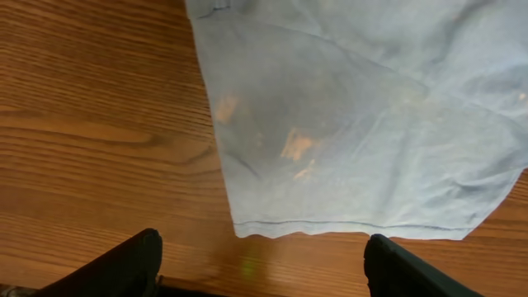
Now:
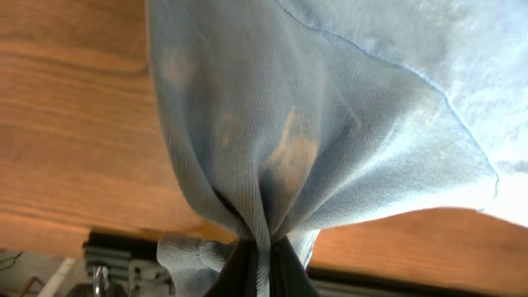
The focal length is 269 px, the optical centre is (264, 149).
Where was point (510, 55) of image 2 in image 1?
out of view
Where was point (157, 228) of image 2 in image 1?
[174, 276]
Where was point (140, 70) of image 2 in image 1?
[148, 140]
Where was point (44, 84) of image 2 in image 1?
[54, 154]
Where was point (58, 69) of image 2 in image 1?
[66, 141]
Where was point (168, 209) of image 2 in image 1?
[186, 261]
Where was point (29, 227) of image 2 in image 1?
[54, 272]
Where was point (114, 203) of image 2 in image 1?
hidden
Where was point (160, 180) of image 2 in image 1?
[175, 236]
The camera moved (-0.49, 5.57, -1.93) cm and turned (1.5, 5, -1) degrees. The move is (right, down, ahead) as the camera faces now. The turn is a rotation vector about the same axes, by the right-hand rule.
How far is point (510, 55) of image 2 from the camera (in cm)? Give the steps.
In image 1: out of view, so can't triangulate
Depth ≈ 16.6 cm
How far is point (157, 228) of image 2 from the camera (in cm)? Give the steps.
In image 1: (174, 276)
Lens distortion: small
Corrected for the turn = (174, 276) rotated by (-1.5, -5, 1) degrees = (143, 287)
Disparity in y = 287 - 228 = 59 px
Pixels from centre = 287 - 149 = 138 px
Depth = (focal length · move down - pixels from centre · move ahead) / disparity = (269 · 5.57 - 138 · (-1.93)) / 59 = (1498.33 - (-266.34)) / 59 = 1764.67 / 59 = 29.9 cm
